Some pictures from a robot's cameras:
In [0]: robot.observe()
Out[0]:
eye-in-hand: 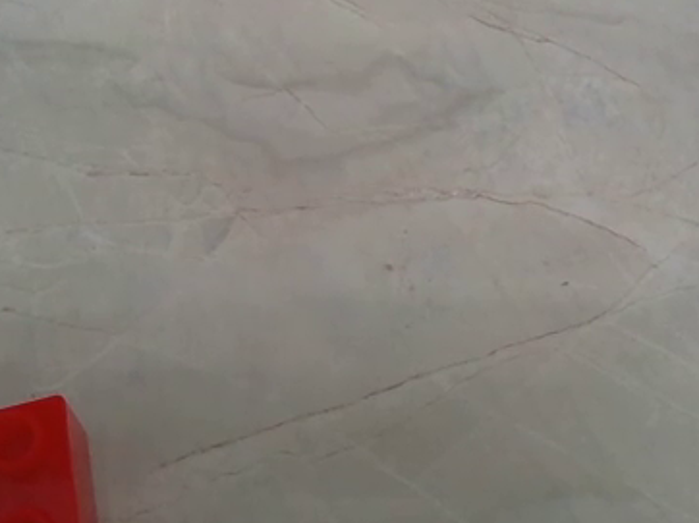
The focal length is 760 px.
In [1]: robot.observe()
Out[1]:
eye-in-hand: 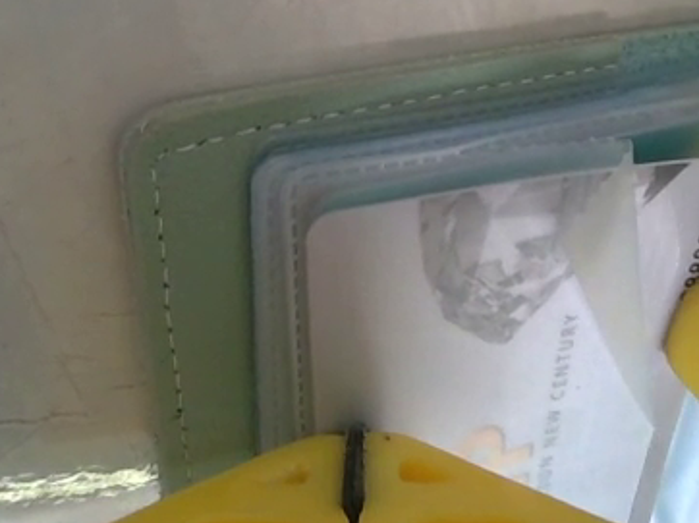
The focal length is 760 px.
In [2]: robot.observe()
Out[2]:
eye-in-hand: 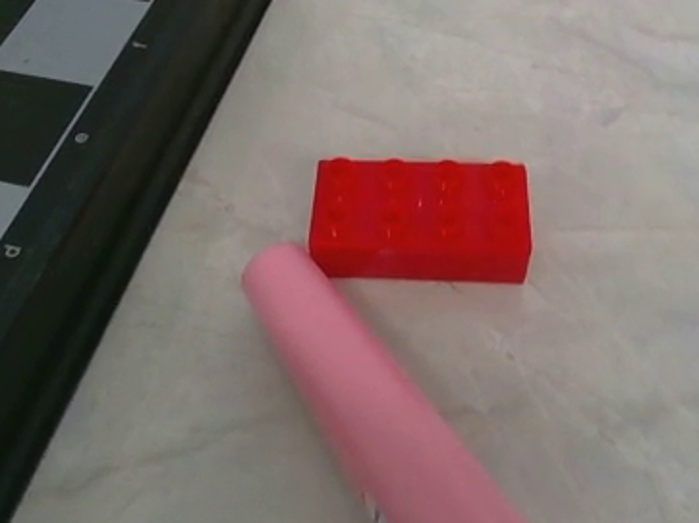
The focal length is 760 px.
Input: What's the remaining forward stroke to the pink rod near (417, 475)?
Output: That'd be 5cm.
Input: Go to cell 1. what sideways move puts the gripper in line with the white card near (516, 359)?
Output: It's 2cm right.
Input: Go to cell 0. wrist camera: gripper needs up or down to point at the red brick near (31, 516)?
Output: Should be down.
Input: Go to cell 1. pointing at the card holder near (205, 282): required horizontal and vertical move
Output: Just 2cm left and 3cm up.
